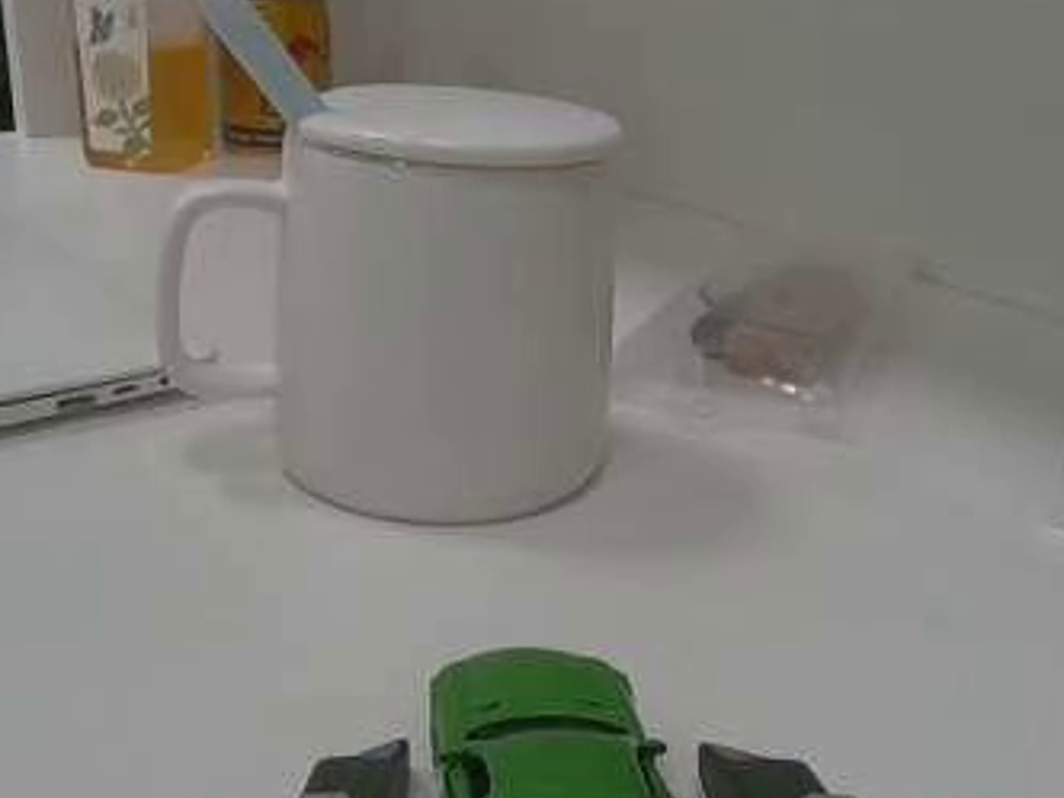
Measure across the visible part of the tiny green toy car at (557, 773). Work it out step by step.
Physical span ~ 3.6 cm
Edges: (440, 773), (661, 773)
Apparent span = 661 - 440 = 221 px
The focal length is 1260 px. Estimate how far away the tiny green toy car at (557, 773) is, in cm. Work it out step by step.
Distance = focal length * physical span / apparent span = 1260 * 3.6 / 221 = 20.5 cm
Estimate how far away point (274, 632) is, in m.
0.27
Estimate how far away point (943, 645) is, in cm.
28.2
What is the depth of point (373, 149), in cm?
28.5
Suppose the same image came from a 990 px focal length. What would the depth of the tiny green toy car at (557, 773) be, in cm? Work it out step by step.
Distance = focal length * physical span / apparent span = 990 * 3.6 / 221 = 16.1 cm
